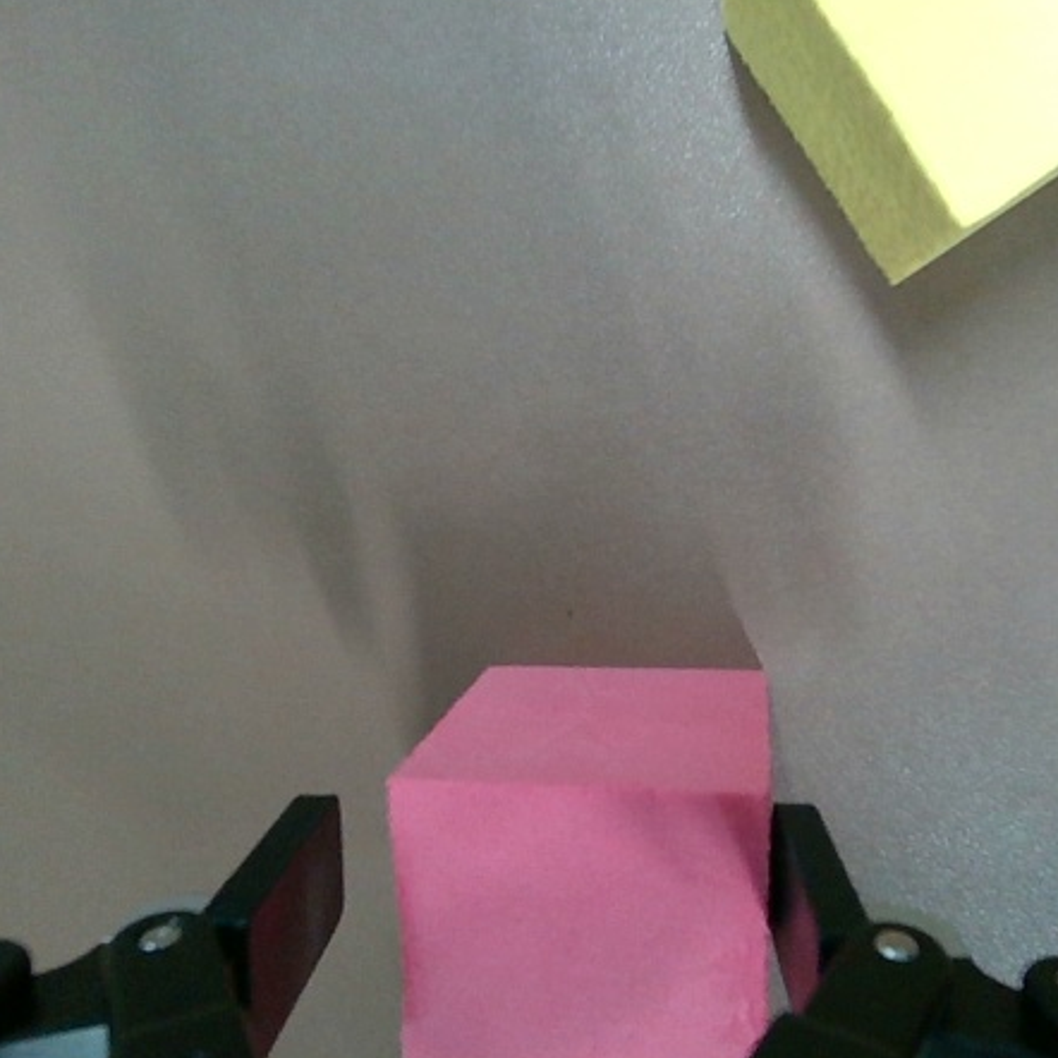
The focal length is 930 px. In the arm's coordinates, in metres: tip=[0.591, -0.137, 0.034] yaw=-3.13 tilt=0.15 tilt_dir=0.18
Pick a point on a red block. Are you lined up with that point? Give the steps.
Red block: pixel (585, 891)
Where the gripper would land: (555, 865)
Gap right in the image ≈ 0.010 m
Gap up in the image ≈ 0.008 m (measured parallel to the ground, though from here the point appears below the landing spot)
Image right, in the arm's axes = (cos(yaw), sin(yaw)) = (cos(-3.13), sin(-3.13)) = (-1.000, -0.012)
Image up, in the arm's axes = (-sin(yaw), cos(yaw)) = (0.012, -1.000)
Move = gap right · image right + gap up · image up = 0.010 · (-1.000, -0.012) + 0.008 · (0.012, -1.000) = (-0.010, -0.008) m
New position = tip + move = (0.591, -0.137) + (-0.010, -0.008) = (0.581, -0.145) m
Distance to move = √((-0.010)² + (-0.008)²) = 0.013 m
Lined up (within 0.02 m)? 0.013 < 0.02, so yes
